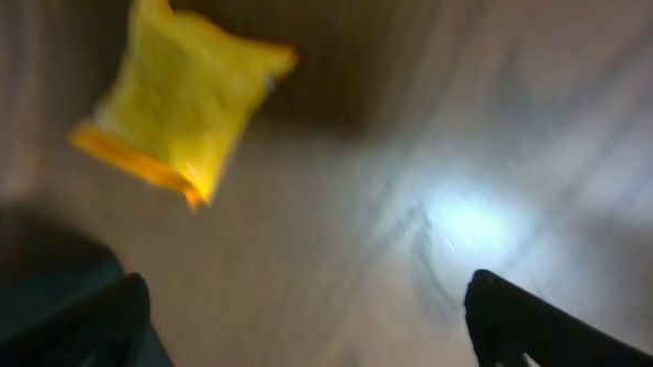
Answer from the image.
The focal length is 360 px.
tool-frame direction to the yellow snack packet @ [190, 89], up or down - up
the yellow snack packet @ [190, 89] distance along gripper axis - 0.056m
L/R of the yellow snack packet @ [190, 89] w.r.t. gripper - left
